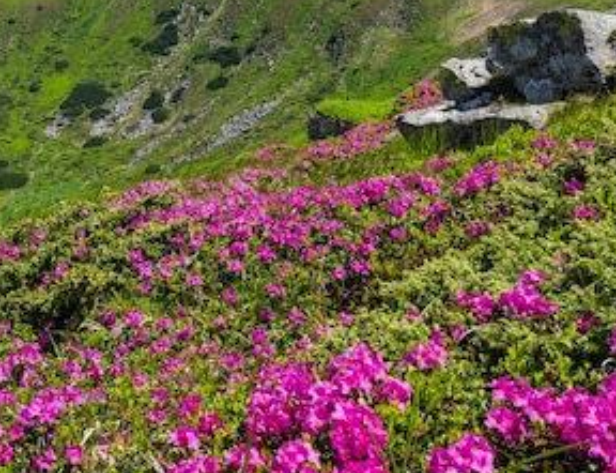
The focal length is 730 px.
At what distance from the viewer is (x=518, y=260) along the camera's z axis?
935 centimetres

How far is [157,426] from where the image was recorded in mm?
7391

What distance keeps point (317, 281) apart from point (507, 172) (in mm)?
4081

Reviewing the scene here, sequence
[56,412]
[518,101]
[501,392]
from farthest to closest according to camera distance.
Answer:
[518,101]
[56,412]
[501,392]

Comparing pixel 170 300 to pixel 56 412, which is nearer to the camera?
pixel 56 412

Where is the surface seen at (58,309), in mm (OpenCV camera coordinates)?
(-3995, 1189, 11439)

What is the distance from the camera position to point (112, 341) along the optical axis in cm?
1010

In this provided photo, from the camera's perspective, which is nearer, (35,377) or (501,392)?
(501,392)

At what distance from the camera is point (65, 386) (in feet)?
29.3

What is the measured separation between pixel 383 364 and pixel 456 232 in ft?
15.7

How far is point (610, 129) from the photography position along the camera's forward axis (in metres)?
12.5

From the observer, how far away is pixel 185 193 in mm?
16349

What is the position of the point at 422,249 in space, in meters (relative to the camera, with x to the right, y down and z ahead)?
(1.56, 0.15, 11.05)

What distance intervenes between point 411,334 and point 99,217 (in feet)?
28.2

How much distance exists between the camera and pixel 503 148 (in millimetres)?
14818

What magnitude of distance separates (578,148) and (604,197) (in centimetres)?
183

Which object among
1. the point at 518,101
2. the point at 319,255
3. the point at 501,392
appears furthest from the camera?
the point at 518,101

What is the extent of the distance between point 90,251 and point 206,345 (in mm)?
4418

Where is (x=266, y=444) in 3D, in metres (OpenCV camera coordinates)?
(-0.37, 1.66, 6.20)

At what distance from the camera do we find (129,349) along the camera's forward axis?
9892mm

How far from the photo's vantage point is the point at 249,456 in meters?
5.88

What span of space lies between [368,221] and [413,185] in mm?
1637
